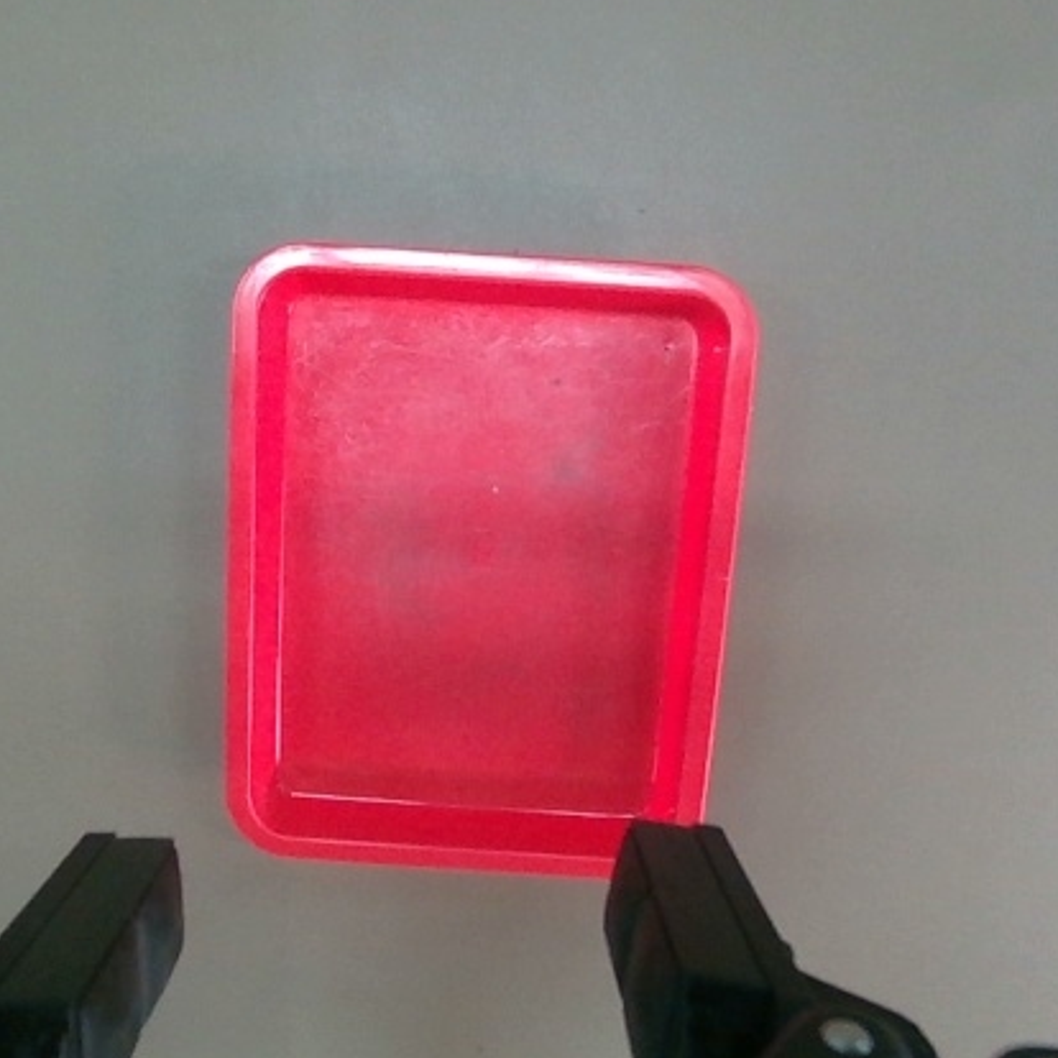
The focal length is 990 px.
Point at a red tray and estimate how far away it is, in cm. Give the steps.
Pixel: (491, 443)
Edge pixels: (464, 865), (498, 255)
Apparent size = √((498 - 464)² + (865 - 255)²) = 611 px
Actual size ≈ 33.2 cm
Distance from the camera = focal length × actual size / apparent size = 990 × 33.2 / 611 = 53.8 cm
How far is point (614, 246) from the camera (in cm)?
51.7
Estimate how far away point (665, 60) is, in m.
0.499
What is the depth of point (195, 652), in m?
0.565
